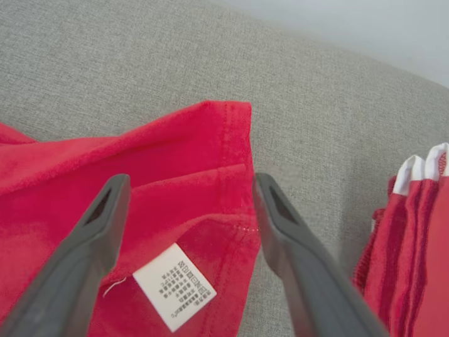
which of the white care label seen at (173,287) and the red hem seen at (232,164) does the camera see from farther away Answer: the red hem
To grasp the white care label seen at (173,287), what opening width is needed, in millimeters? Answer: 24 mm
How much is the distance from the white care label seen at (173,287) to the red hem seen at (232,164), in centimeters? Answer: 7.9 cm
